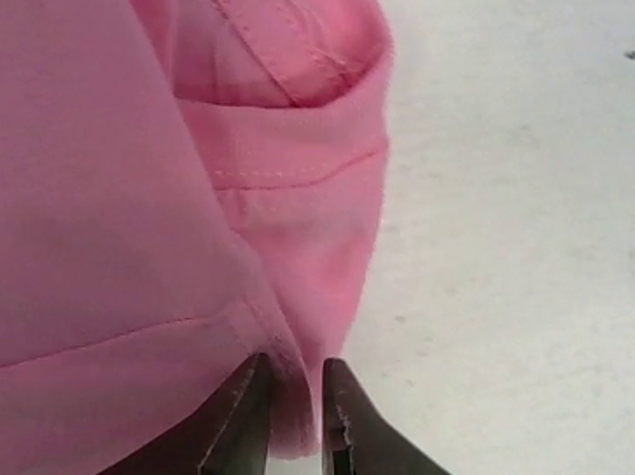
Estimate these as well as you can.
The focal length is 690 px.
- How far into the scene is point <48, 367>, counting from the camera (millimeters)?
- 140 millimeters
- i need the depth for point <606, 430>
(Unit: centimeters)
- 20.2 centimeters
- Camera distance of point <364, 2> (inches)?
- 5.1 inches
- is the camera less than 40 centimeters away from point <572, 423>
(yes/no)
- Yes
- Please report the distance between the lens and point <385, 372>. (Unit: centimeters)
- 17.1 centimeters
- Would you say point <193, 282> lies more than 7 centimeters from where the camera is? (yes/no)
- Yes
